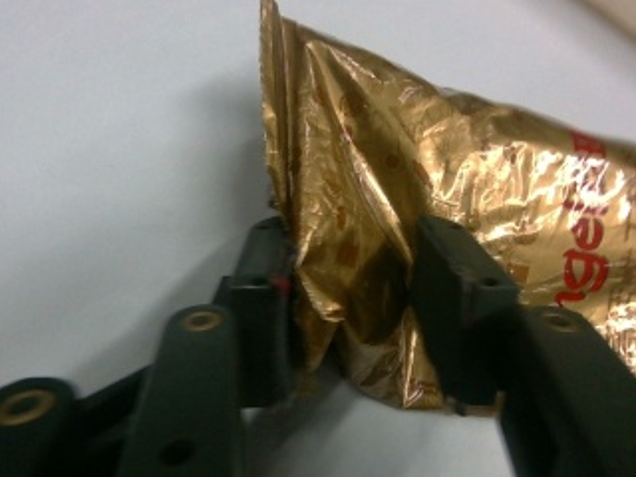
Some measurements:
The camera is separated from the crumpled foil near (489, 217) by 3.6 inches.
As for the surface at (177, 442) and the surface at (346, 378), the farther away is the surface at (346, 378).
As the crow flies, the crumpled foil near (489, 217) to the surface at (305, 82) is 1.9 inches.
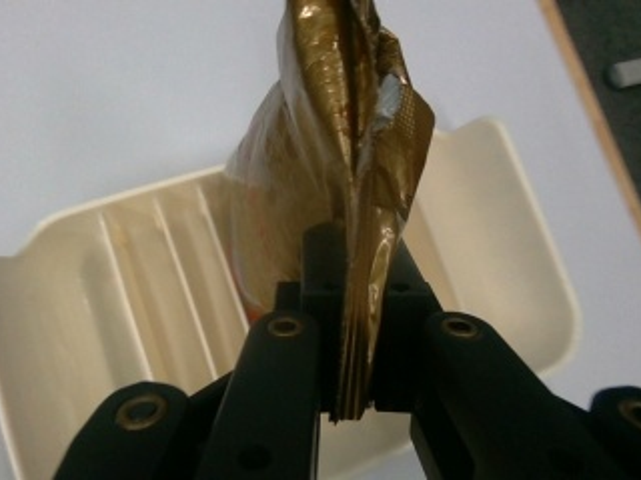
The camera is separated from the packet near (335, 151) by 3.1 inches.
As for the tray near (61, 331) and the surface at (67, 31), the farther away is the surface at (67, 31).
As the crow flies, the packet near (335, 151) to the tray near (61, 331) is 8.1 inches.
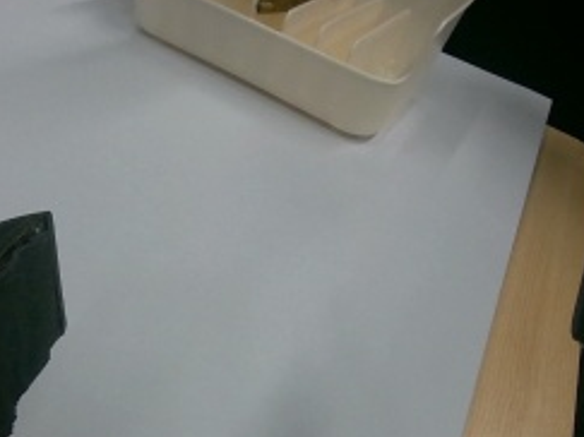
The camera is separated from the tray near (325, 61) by 13.3 inches.
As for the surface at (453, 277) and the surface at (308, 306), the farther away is the surface at (453, 277).
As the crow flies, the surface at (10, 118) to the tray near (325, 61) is 7.6 inches.
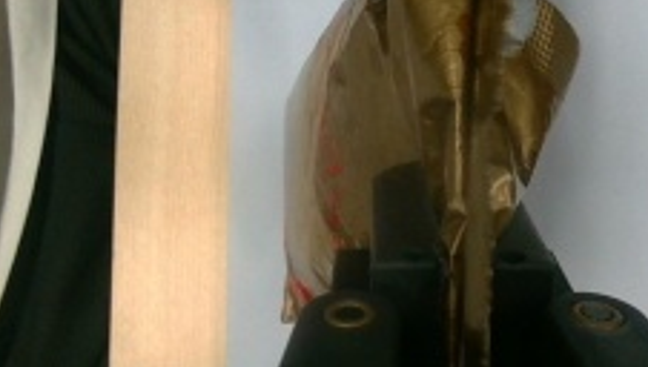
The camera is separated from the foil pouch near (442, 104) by 3.0 inches.
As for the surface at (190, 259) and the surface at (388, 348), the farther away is the surface at (190, 259).
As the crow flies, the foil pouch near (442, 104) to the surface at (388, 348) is 1.2 inches.
